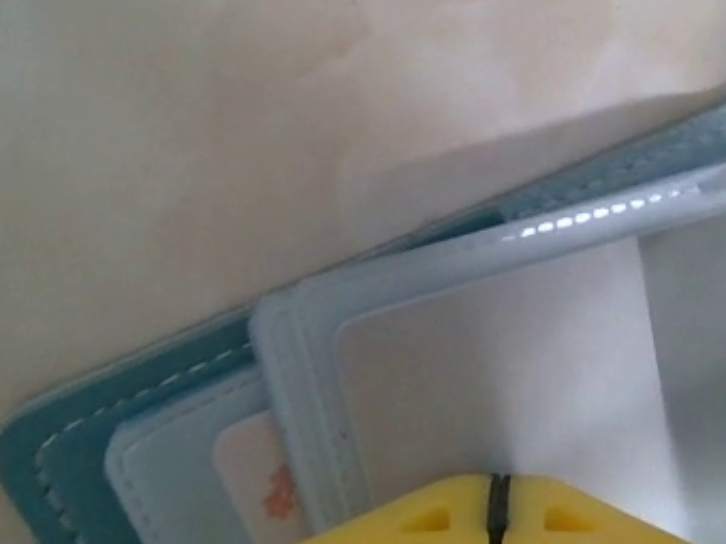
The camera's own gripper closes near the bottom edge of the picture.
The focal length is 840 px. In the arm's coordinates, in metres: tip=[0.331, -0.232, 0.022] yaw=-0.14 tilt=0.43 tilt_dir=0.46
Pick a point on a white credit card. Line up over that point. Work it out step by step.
White credit card: at (248, 453)
Where the gripper would land: (462, 473)
Error right in the picture ≈ -0.026 m
Error up in the picture ≈ 0.010 m
Picture right, in the arm's axes = (cos(yaw), sin(yaw)) = (cos(-0.14), sin(-0.14)) = (0.990, -0.140)
Picture up, in the arm's axes = (-sin(yaw), cos(yaw)) = (0.140, 0.990)
Move = error right × picture right + error up × picture up = -0.026 × (0.990, -0.140) + 0.010 × (0.140, 0.990) = (-0.024, 0.014) m
Target = tip + move = (0.331, -0.232) + (-0.024, 0.014) = (0.307, -0.218) m
Length of the move = √((-0.024)² + 0.014²) = 0.028 m
Lined up already (within 0.02 m)? 0.028 ≥ 0.02, so no
